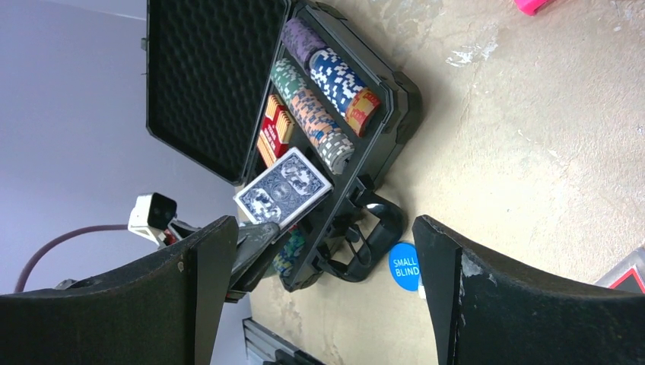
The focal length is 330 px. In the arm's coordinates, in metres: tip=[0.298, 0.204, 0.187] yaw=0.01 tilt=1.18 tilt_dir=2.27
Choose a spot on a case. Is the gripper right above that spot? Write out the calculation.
Case: at (214, 46)
Going straight down, the gripper lands at: (522, 194)
Gap right in the image ≈ -0.386 m
Gap up in the image ≈ 0.187 m
Image right, in the arm's axes = (cos(yaw), sin(yaw)) = (cos(0.01), sin(0.01)) = (1.000, 0.010)
Image up, in the arm's axes = (-sin(yaw), cos(yaw)) = (-0.010, 1.000)
Move = gap right × image right + gap up × image up = -0.386 × (1.000, 0.010) + 0.187 × (-0.010, 1.000) = (-0.388, 0.183) m
New position = tip + move = (0.298, 0.204) + (-0.388, 0.183) = (-0.090, 0.387) m
Distance to move = √((-0.388)² + 0.183²) = 0.429 m
Lined up (within 0.02 m)? 0.429 ≥ 0.02, so no
